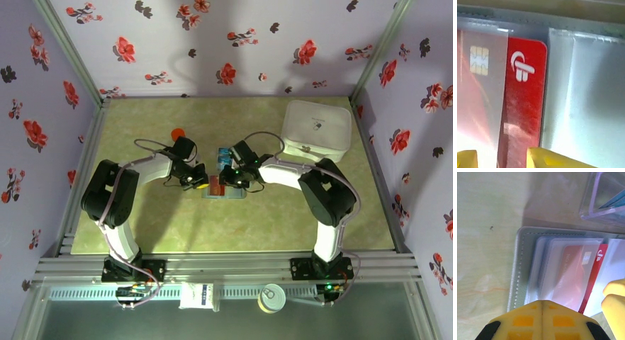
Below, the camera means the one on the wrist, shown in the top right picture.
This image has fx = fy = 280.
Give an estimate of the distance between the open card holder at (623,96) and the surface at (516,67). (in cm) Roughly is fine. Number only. 4
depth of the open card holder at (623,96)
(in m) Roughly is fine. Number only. 0.09
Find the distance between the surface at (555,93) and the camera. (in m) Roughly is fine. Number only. 0.10
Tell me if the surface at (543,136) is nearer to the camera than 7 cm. No.
